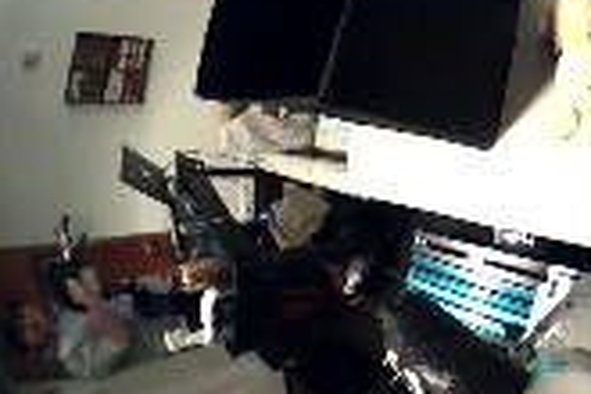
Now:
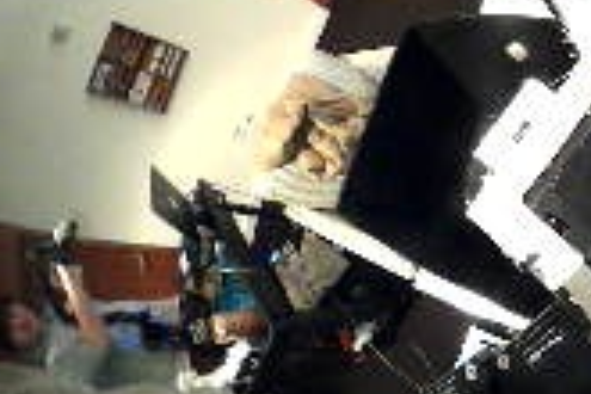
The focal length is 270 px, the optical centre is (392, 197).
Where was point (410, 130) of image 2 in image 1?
[275, 3]
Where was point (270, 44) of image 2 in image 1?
hidden
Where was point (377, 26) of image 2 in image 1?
out of view
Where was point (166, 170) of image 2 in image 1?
[154, 157]
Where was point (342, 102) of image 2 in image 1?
hidden
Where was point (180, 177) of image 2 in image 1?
[169, 161]
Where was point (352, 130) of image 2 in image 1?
hidden
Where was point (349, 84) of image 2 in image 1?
hidden
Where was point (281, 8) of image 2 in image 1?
out of view
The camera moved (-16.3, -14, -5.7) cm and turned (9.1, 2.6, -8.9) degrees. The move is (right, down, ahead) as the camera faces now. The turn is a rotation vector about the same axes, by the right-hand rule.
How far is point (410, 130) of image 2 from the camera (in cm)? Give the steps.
Same point in image 1: (275, 3)
Lens distortion: too large to triangulate
Depth ≈ 39.6 cm
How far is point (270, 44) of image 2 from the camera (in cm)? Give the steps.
Same point in image 1: hidden, so can't triangulate
Depth ≈ 219.3 cm
